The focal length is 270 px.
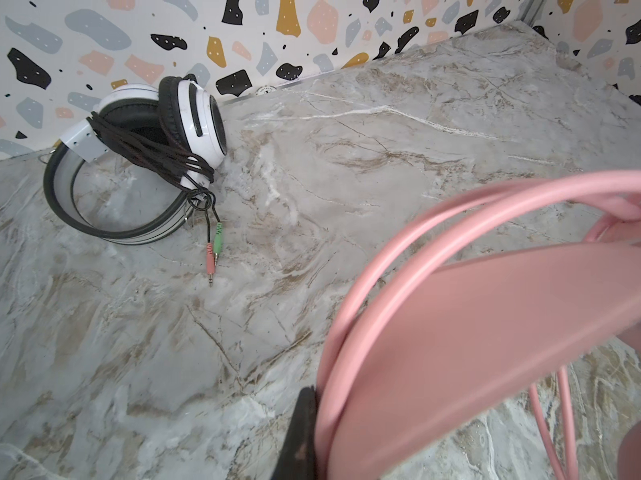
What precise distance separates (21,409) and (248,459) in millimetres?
218

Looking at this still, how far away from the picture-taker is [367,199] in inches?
14.39

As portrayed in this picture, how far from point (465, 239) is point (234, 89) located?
0.517m

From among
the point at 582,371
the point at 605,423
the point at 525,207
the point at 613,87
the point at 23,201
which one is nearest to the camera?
the point at 525,207

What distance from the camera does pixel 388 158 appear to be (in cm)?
40.0

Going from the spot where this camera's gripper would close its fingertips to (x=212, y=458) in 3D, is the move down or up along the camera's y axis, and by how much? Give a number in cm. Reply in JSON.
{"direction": "down", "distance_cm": 12.5}

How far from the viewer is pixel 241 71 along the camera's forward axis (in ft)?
1.537

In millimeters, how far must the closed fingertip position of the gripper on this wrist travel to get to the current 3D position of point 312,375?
187

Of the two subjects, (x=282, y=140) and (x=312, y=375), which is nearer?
(x=312, y=375)

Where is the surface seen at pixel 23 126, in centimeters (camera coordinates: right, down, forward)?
(-41.2, -14.7, 39.7)

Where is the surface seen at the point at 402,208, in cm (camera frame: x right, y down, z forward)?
(10.9, -3.8, 35.8)

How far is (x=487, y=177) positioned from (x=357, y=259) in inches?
9.10

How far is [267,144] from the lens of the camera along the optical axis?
1.356 feet

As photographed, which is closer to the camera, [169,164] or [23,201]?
[169,164]

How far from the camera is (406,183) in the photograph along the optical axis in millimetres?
379

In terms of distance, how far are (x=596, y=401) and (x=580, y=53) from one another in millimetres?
663

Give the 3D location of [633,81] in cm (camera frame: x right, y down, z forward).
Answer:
(59.6, -28.2, 50.8)

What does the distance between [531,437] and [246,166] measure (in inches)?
17.01

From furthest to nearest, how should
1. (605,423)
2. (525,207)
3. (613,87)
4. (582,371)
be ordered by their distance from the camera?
(613,87) → (582,371) → (605,423) → (525,207)

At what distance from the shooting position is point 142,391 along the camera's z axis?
259 millimetres

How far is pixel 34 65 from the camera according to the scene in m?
0.359

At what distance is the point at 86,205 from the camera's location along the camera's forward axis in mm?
360

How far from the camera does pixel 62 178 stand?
0.325 meters

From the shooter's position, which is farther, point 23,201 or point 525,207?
point 23,201

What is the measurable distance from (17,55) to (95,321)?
318 mm

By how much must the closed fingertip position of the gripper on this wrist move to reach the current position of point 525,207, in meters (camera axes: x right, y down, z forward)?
(0.049, -0.063, -0.026)

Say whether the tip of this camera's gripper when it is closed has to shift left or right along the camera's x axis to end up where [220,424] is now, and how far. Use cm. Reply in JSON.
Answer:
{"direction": "left", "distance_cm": 9.4}
